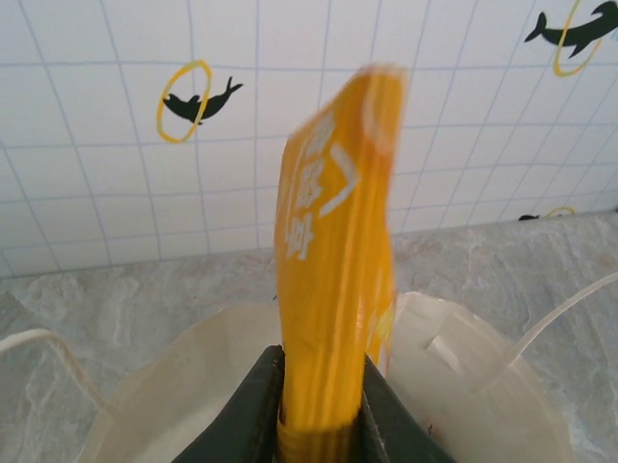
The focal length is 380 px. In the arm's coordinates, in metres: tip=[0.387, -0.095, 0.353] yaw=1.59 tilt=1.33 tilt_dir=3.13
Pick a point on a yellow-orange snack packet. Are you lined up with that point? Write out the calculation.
Yellow-orange snack packet: at (335, 279)
Going straight down, the gripper lands at: (313, 363)
Gap right in the image ≈ 0.001 m
Gap up in the image ≈ -0.004 m
Image right, in the arm's axes = (cos(yaw), sin(yaw)) = (cos(1.59), sin(1.59)) = (-0.019, 1.000)
Image up, in the arm's axes = (-sin(yaw), cos(yaw)) = (-1.000, -0.019)
Move = gap right × image right + gap up × image up = 0.001 × (-0.019, 1.000) + (-0.004) × (-1.000, -0.019) = (0.004, 0.001) m
New position = tip + move = (0.387, -0.095) + (0.004, 0.001) = (0.391, -0.094) m
Length of the move = √(0.004² + 0.001²) = 0.004 m
Lined up (within 0.02 m)? 0.004 < 0.02, so yes
